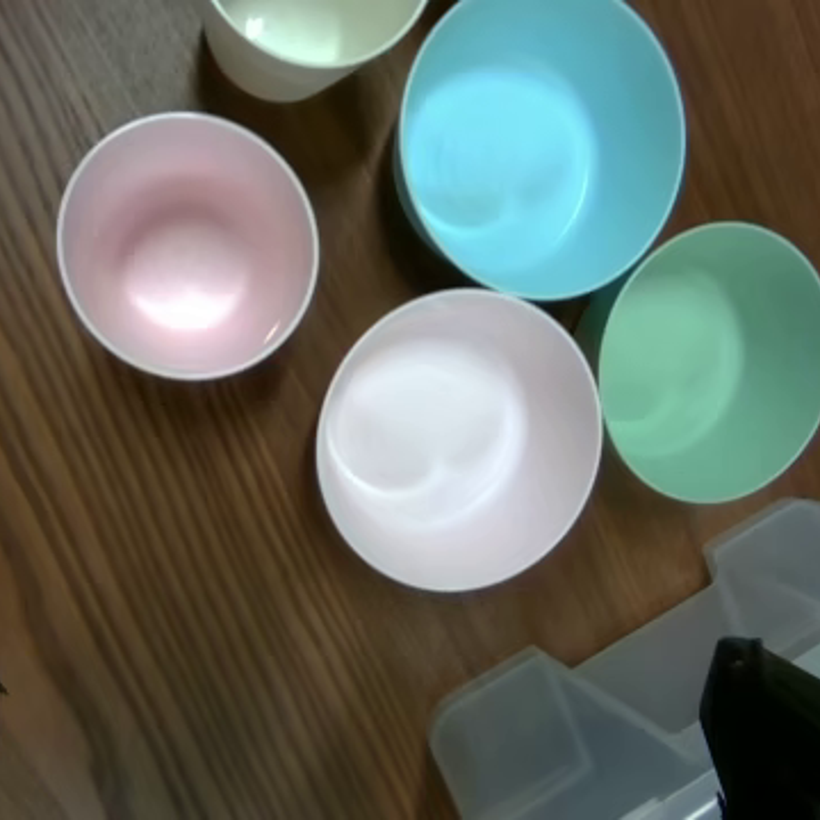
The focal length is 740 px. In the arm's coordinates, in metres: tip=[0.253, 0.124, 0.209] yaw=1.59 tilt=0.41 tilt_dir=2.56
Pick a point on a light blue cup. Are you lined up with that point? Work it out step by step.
Light blue cup: pixel (543, 133)
Going straight down, the gripper lands at: (225, 428)
Gap right in the picture ≈ 0.138 m
Gap up in the picture ≈ 0.128 m
Picture right, in the arm's axes = (cos(yaw), sin(yaw)) = (cos(1.59), sin(1.59)) = (-0.019, 1.000)
Picture up, in the arm's axes = (-sin(yaw), cos(yaw)) = (-1.000, -0.019)
Move = gap right × picture right + gap up × picture up = 0.138 × (-0.019, 1.000) + 0.128 × (-1.000, -0.019) = (-0.131, 0.136) m
Target = tip + move = (0.253, 0.124) + (-0.131, 0.136) = (0.122, 0.260) m
Distance to move = √((-0.131)² + 0.136²) = 0.189 m
Lined up (within 0.02 m)? 0.189 ≥ 0.02, so no
